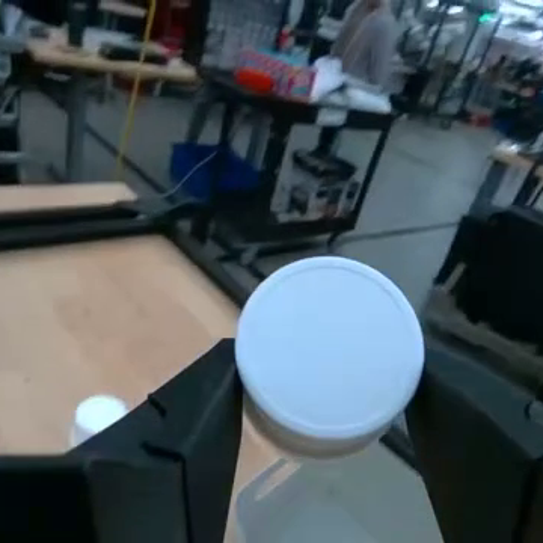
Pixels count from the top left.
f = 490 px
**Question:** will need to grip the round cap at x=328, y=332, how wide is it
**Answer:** About 3.3 centimeters across.

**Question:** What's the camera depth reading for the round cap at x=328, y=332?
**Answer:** Somewhere near 8.9 centimeters.

